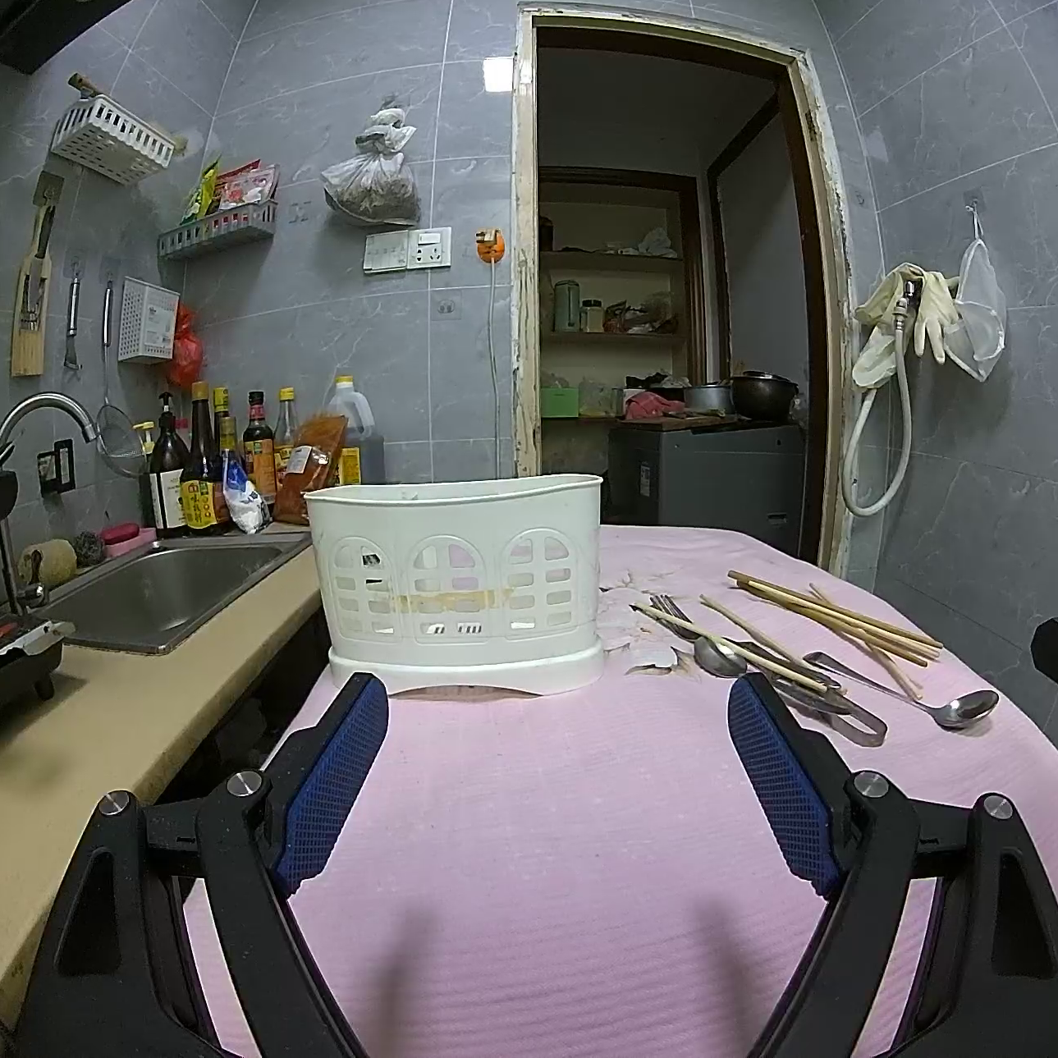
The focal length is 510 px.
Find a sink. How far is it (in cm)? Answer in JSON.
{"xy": [165, 591], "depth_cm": 64.3}
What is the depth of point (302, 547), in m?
0.649
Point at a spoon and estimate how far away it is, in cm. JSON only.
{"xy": [719, 658], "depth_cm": 33.5}
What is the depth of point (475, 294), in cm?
86.1
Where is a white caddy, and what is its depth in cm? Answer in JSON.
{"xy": [456, 566], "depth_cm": 28.0}
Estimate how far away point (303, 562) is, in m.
0.577
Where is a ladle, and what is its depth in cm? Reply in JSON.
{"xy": [961, 712], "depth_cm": 22.3}
